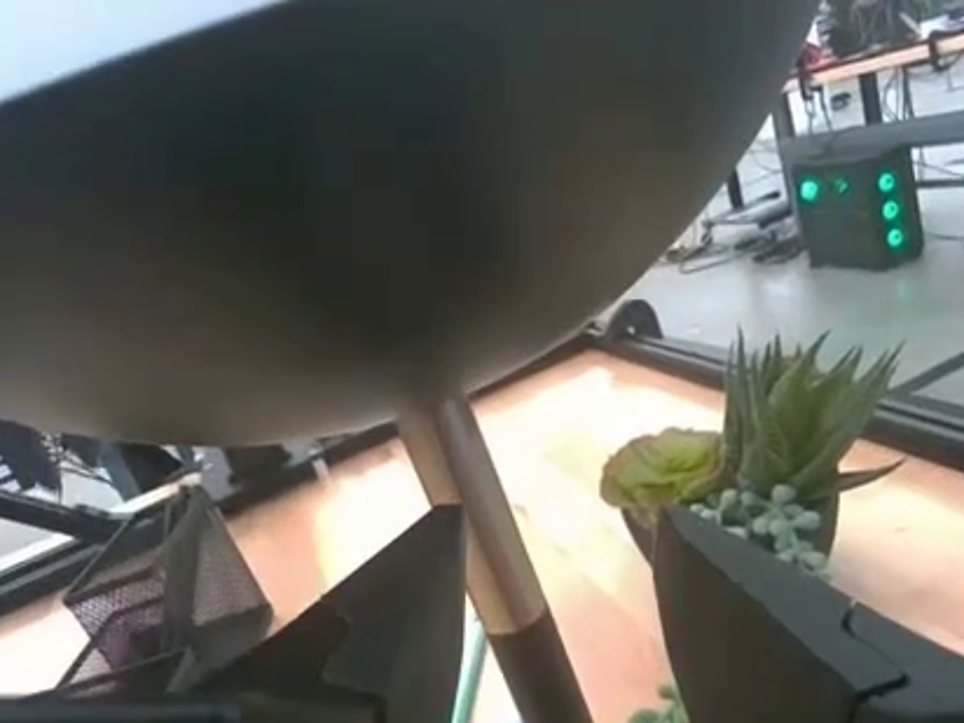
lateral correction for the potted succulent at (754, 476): right
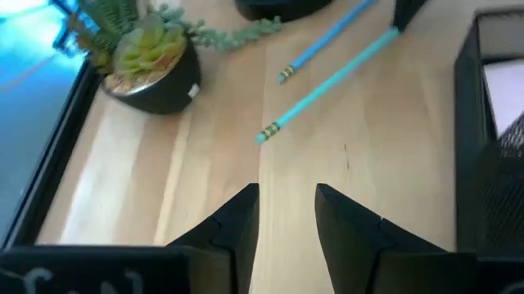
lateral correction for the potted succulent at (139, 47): left
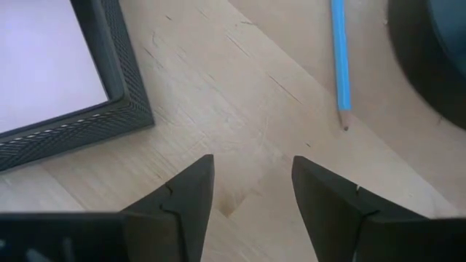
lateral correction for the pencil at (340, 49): right
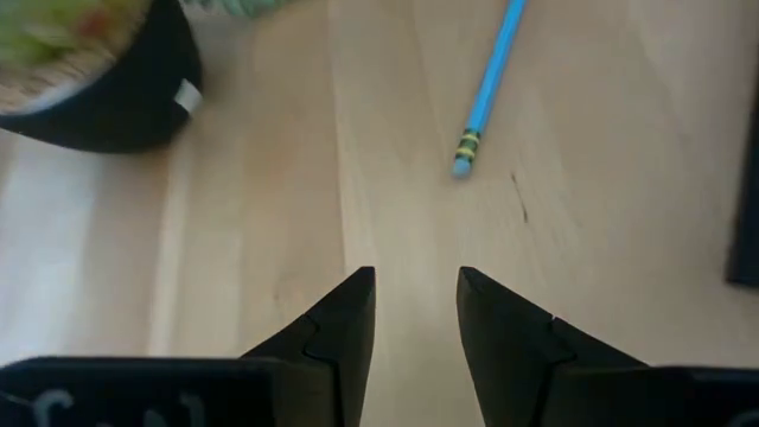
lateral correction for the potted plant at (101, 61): left
